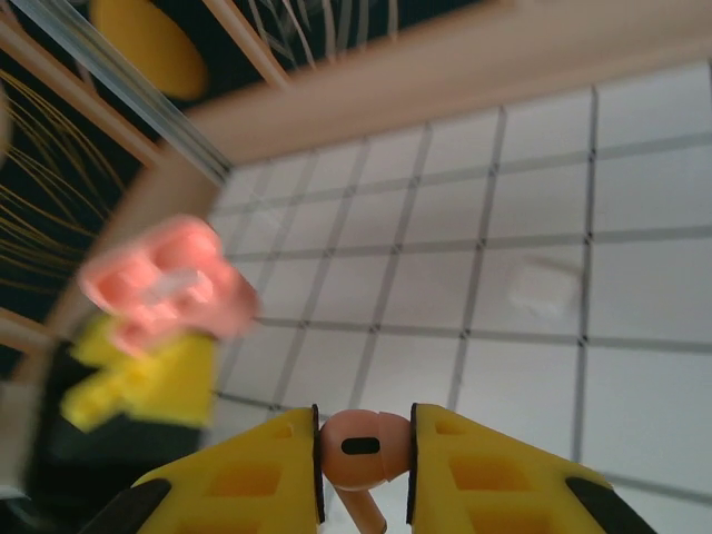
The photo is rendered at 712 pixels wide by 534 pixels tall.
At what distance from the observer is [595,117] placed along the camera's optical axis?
461 mm

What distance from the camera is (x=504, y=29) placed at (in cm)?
49.3

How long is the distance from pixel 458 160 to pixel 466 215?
88 millimetres

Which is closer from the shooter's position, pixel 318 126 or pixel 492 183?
pixel 492 183

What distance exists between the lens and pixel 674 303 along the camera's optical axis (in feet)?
1.09

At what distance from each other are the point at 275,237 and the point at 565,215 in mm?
390

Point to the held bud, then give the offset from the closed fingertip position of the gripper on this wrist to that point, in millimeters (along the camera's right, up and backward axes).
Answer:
(356, 446), offset (-2, 0, 6)

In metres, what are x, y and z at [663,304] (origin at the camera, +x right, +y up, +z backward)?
(0.239, -0.025, -0.337)

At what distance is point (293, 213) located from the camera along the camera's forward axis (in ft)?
2.14

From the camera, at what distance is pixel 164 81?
72.6 centimetres

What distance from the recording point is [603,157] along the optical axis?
1.415 ft

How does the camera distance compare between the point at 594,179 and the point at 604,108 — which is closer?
the point at 594,179

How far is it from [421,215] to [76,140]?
552mm

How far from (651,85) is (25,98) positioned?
797 millimetres

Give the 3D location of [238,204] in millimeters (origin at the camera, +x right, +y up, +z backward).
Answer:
(-200, 115, -750)

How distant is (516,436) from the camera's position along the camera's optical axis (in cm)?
34.2

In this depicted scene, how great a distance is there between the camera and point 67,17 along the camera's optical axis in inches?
25.36

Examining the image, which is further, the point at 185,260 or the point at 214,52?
the point at 214,52
